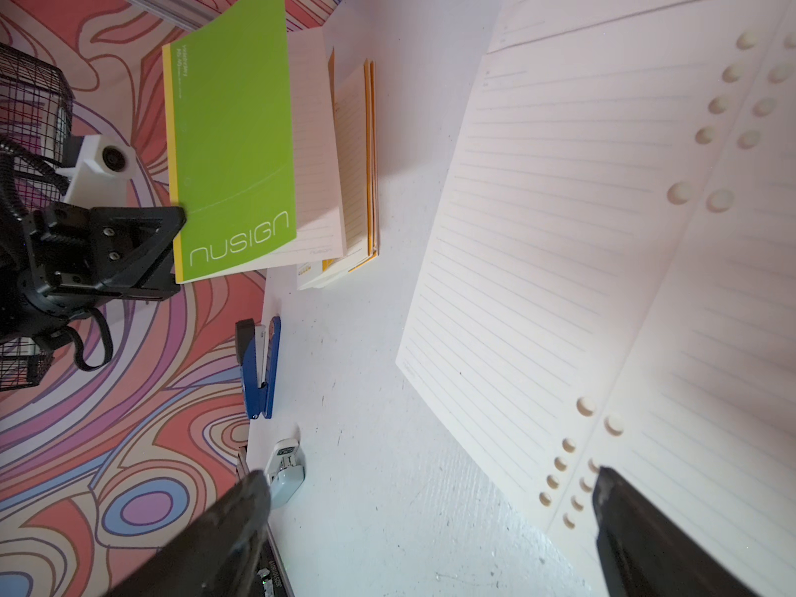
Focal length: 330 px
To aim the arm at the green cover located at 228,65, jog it 7 in left and 5 in up.
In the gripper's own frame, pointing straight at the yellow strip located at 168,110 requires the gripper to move up.
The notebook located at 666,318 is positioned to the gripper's right.
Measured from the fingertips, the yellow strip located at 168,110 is 15 in away.
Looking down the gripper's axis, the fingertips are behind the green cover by 10 in.
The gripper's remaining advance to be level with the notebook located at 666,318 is 2 in.
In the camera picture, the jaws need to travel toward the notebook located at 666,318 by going up.
